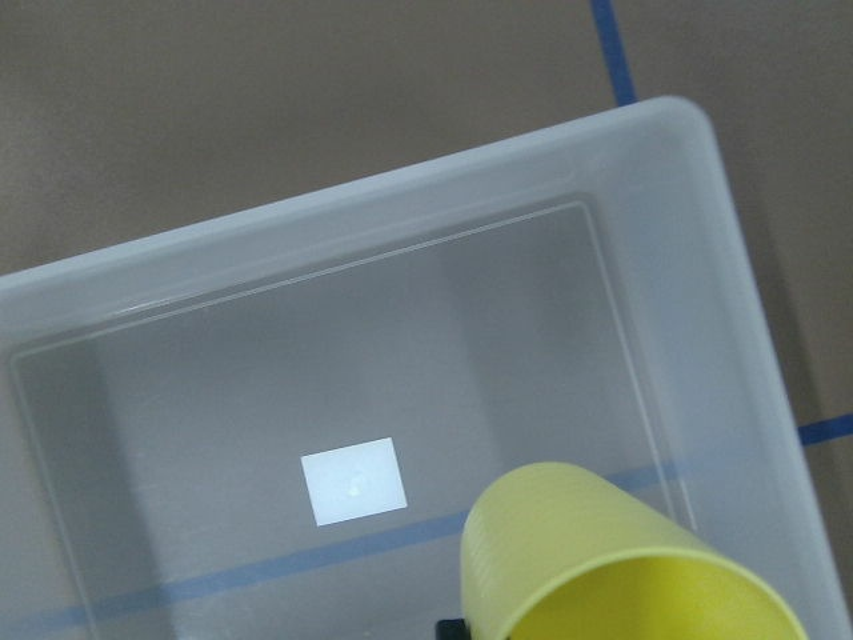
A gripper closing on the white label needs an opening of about 4.6 centimeters.
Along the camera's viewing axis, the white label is 30.3 centimeters out.
